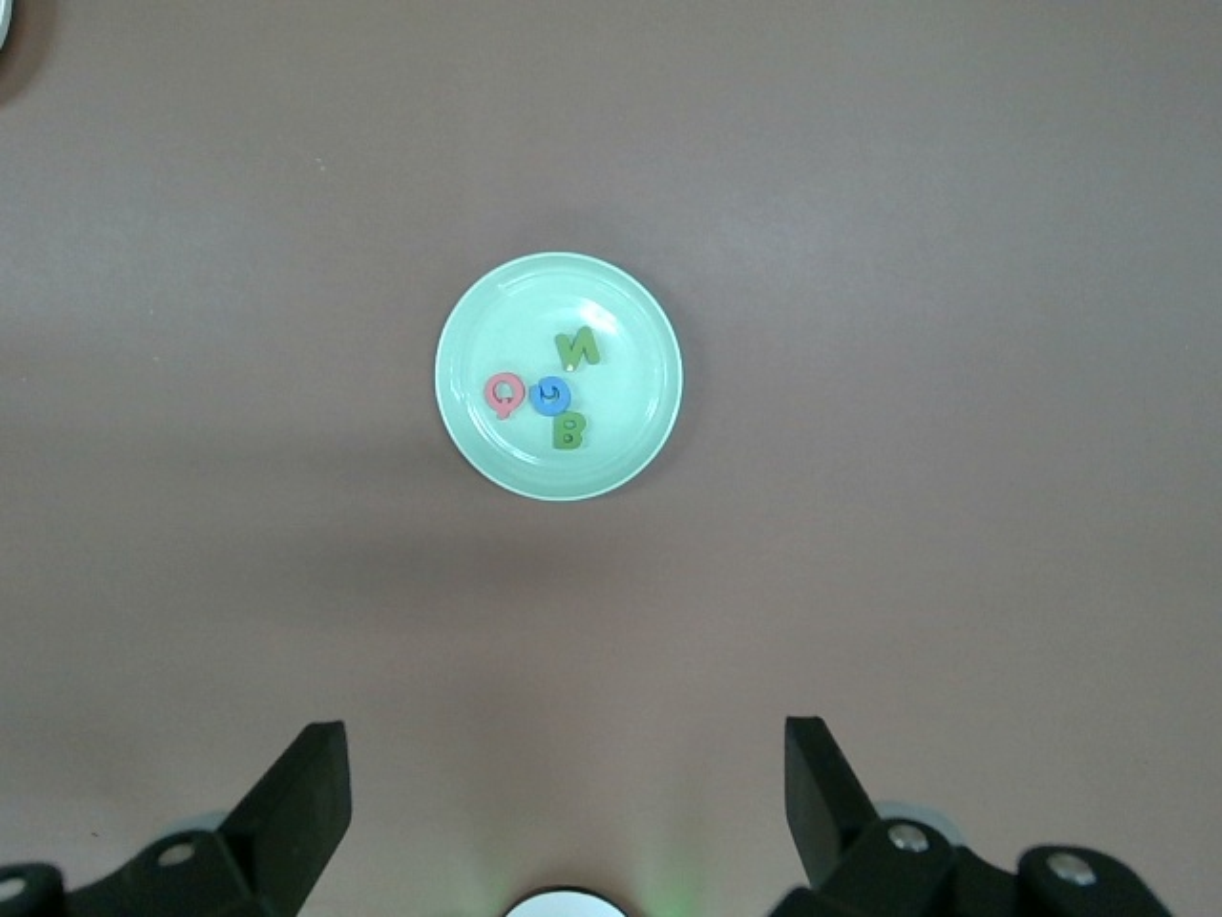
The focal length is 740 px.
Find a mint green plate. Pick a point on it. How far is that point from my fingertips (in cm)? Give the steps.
Where the fingertips would meet: at (566, 730), depth ≈ 16.4 cm
Mint green plate: at (631, 411), depth ≈ 61.5 cm
Forward = object depth - fingertip depth = 61.5 - 16.4 = 45.1 cm
Right of the fingertips ≈ 2.4 cm
Down from the fingertips ≈ -10.1 cm
Total distance = √(forward² + right² + down²) = √(45.1² + 2.4² + (-10.1)²) = 46.3 cm
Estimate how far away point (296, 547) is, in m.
0.648
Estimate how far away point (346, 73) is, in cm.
58.0
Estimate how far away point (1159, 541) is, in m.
0.622
